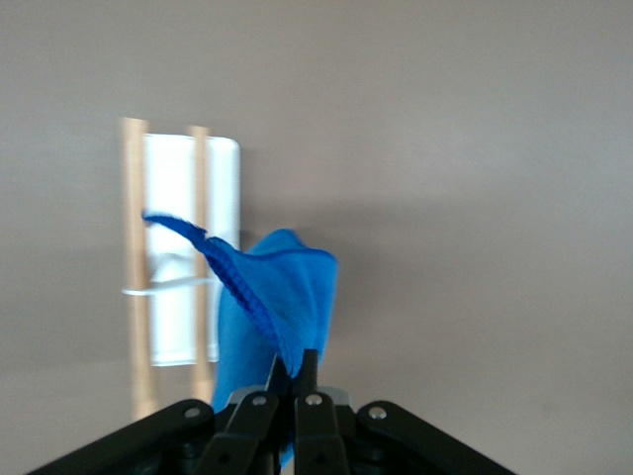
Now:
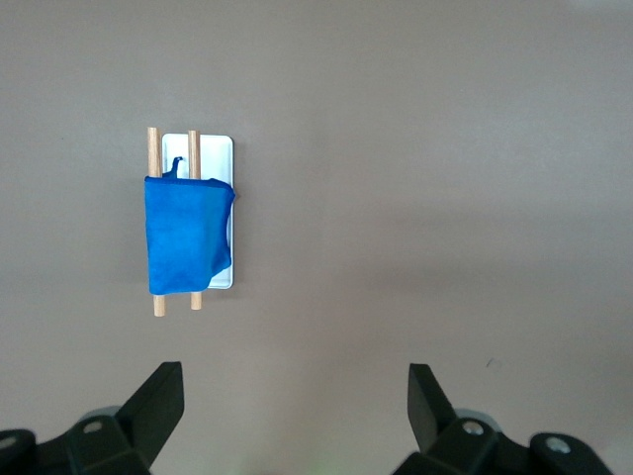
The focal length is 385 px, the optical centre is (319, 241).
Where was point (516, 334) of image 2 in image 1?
[573, 375]
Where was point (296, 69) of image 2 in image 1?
[325, 46]
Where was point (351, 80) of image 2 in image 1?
[398, 66]
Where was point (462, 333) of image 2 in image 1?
[518, 381]
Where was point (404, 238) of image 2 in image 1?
[458, 272]
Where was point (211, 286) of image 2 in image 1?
[204, 360]
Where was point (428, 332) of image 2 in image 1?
[483, 384]
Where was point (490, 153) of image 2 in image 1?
[551, 164]
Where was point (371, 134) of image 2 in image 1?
[421, 138]
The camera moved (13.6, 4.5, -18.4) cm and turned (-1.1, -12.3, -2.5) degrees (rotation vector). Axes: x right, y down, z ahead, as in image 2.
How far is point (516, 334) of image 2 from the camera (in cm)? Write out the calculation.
In image 1: (573, 375)
Lens distortion: small
With the camera's turn undone = (573, 375) rotated by (1.1, 12.3, 2.5) degrees = (703, 406)
Shift in x = 703 - 516 = 187 px
Pixels from centre = 703 - 319 = 384 px
Depth = (focal length × move right - pixels from centre × move ahead) / shift = (385 × 13.6 - 384 × (-18.4)) / 187 = (5236 - (-7065.6)) / 187 = 12301.6 / 187 = 65.8 cm
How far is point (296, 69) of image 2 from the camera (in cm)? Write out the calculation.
In image 1: (325, 46)
Lens distortion: small
With the camera's turn undone = (325, 46) rotated by (1.1, 12.3, 2.5) degrees = (419, 33)
Shift in x = 419 - 296 = 123 px
Pixels from centre = 419 - 319 = 100 px
Depth = (focal length × move right - pixels from centre × move ahead) / shift = (385 × 13.6 - 100 × (-18.4)) / 123 = (5236 - (-1840)) / 123 = 7076 / 123 = 57.5 cm
